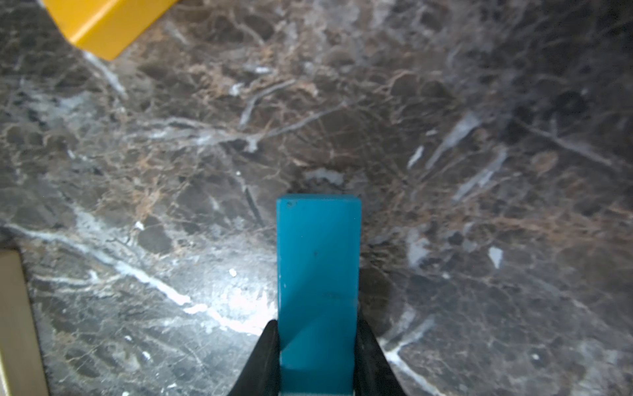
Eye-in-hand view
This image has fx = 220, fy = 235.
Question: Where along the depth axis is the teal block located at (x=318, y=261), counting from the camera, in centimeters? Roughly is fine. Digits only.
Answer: 8

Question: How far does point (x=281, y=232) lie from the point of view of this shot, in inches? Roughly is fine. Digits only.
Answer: 3

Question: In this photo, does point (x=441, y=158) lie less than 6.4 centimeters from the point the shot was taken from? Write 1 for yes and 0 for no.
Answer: 0

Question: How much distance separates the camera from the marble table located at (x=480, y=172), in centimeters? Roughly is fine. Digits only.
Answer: 8

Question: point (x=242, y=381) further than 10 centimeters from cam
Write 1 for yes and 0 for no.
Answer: 0

